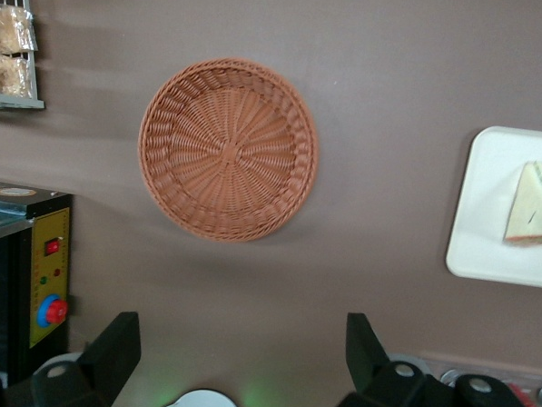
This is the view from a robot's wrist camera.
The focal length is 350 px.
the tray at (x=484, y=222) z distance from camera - 61.8 cm
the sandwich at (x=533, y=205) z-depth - 56.7 cm
